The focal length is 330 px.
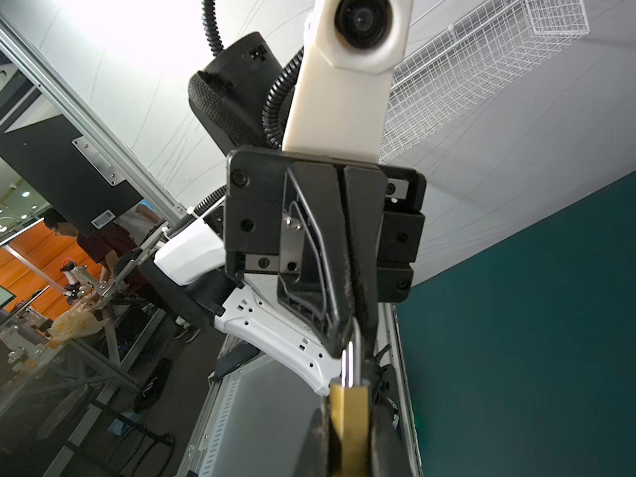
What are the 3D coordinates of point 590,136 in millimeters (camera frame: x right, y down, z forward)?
(534, -187, 592)

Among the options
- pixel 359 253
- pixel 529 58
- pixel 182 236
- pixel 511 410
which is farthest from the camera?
pixel 529 58

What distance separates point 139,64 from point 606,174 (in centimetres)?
92.7

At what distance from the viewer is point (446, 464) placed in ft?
1.454

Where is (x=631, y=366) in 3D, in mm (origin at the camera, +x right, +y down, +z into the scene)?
(402, 155, 380)

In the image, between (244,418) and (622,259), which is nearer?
(622,259)

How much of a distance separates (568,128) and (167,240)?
2.355 ft

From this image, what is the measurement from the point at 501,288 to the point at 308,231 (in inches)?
23.31

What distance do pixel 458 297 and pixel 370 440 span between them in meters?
0.629

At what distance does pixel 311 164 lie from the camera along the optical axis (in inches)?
5.66

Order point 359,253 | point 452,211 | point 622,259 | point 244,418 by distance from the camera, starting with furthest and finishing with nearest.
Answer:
point 244,418 → point 452,211 → point 622,259 → point 359,253

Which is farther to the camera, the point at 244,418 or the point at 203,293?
the point at 244,418

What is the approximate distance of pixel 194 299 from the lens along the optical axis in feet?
1.545

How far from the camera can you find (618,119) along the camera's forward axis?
572mm

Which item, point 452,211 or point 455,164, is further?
point 452,211

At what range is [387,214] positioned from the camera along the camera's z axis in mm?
174

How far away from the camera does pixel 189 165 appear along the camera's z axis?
0.710 meters

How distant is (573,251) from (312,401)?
1.868 feet

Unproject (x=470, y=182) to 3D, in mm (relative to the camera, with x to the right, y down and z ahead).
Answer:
(324, -110, 661)

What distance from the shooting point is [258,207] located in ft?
0.523

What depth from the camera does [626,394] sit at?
365 millimetres

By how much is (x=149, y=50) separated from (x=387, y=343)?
682mm

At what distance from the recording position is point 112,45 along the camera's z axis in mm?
619
